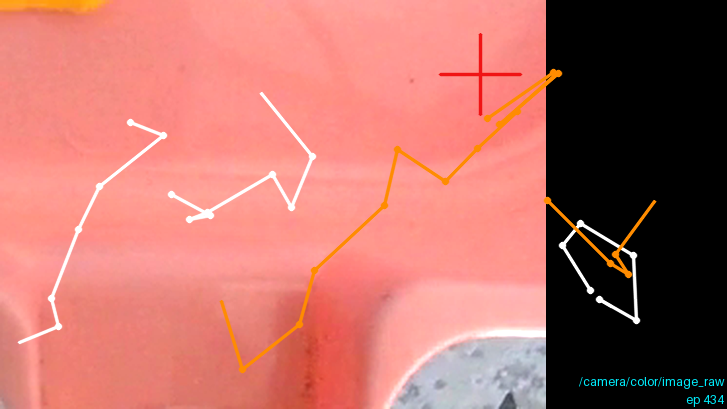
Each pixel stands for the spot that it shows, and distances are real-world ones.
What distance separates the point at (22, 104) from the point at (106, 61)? 0.010 metres
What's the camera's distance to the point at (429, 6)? 0.088 metres
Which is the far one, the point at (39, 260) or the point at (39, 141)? the point at (39, 141)
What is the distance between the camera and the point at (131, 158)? 0.082 metres
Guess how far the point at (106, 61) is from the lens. 0.082 metres
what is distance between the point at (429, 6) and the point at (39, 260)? 0.053 metres
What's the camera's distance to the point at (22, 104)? 0.081 metres
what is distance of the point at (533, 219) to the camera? 0.077 metres
